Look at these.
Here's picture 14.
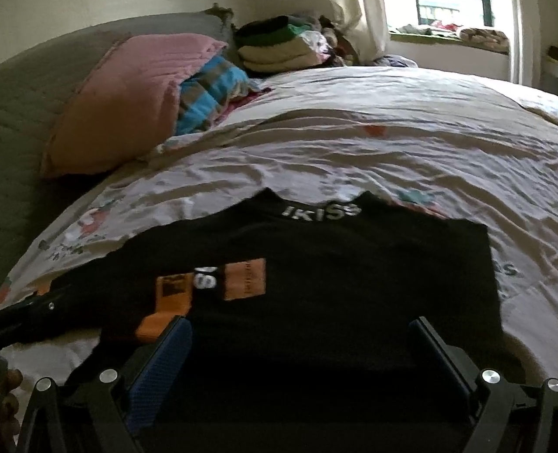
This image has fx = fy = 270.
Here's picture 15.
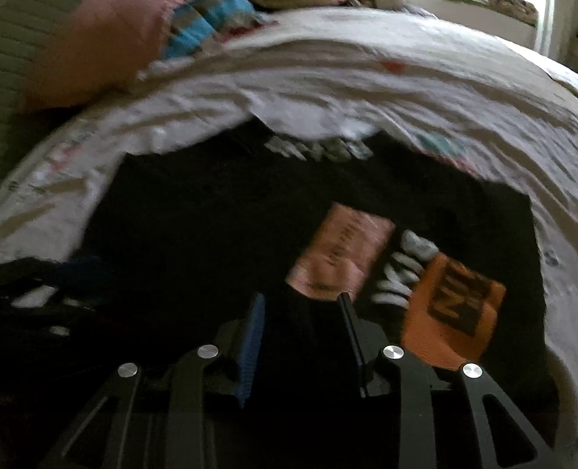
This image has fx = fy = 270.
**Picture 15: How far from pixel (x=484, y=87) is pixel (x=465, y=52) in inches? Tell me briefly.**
That's roughly 14.4 inches.

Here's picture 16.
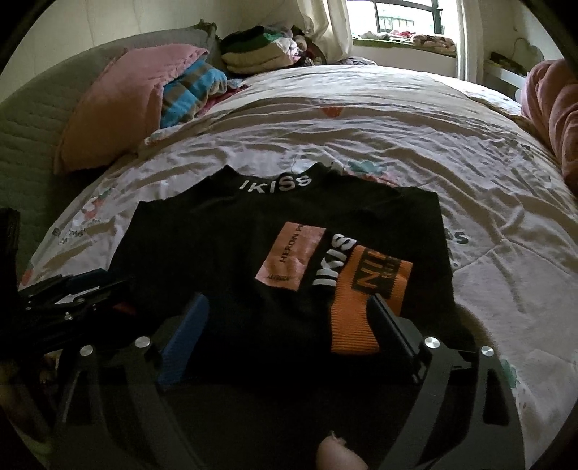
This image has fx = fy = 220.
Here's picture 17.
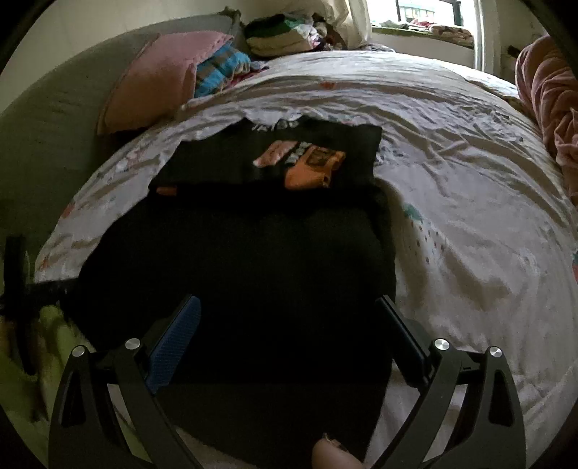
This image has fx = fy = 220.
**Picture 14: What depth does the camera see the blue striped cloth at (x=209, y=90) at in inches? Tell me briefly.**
Maybe 27.4 inches.

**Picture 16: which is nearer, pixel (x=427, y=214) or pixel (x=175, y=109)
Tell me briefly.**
The closer one is pixel (x=427, y=214).

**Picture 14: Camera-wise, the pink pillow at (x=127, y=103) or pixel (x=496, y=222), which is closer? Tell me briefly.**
That's pixel (x=496, y=222).

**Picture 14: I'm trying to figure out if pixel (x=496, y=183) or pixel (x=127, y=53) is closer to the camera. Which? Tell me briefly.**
Looks like pixel (x=496, y=183).

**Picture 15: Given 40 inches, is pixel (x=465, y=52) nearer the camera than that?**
yes

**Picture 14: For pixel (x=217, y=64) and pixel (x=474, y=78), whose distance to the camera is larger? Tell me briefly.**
Pixel (x=474, y=78) is further away.

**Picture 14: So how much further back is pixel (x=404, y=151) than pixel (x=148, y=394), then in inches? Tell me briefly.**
It's 13.1 inches deeper.

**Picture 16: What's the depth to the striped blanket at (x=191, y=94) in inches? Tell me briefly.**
Somewhere near 22.3 inches.

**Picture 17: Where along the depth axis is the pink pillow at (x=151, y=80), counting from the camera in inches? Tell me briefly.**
Close to 21.1 inches.

